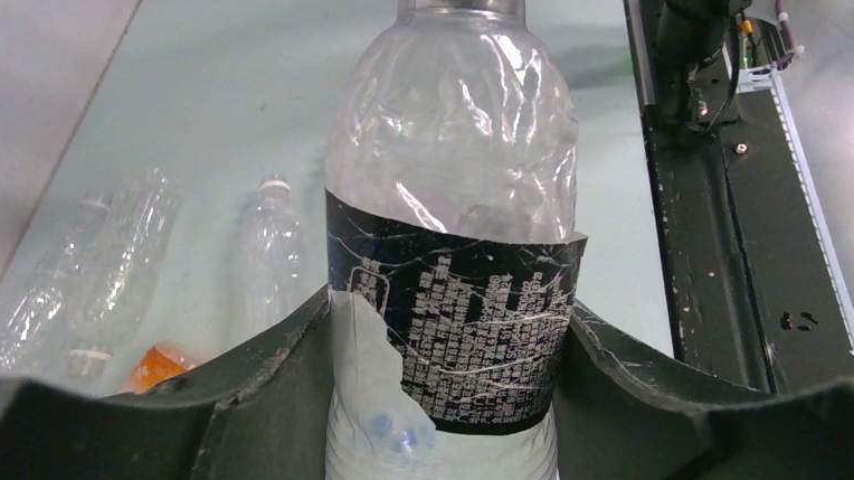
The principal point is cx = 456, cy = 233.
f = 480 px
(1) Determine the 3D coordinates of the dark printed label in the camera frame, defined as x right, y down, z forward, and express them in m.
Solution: (0.003, 0.011, 0.085)
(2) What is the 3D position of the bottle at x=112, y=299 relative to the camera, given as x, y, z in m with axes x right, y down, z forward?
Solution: (-0.327, 0.062, 0.452)
